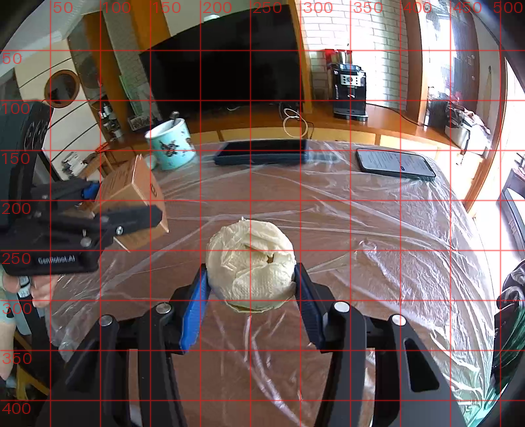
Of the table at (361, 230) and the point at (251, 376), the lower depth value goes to the point at (251, 376).
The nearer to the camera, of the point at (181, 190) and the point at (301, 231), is the point at (301, 231).
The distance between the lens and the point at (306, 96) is 110.8 cm.
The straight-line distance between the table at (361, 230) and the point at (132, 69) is 258.8 cm.
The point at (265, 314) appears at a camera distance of 16.4 cm.
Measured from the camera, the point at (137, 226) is 13.1 cm away.
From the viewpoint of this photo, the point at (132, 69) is 148.1 cm away.
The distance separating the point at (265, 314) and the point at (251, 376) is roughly 5.8 cm.
